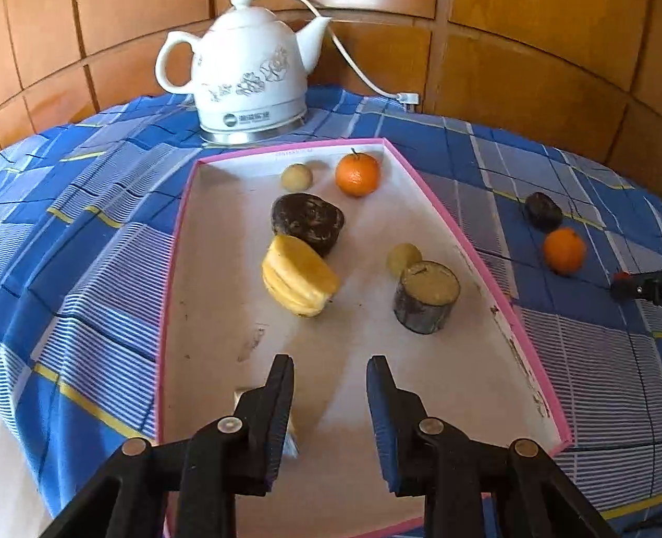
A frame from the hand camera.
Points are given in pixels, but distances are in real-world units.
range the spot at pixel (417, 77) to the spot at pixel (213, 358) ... 50.3 cm
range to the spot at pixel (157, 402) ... 12.0 cm
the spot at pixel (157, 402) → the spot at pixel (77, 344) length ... 9.0 cm
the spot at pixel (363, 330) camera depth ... 18.3 cm
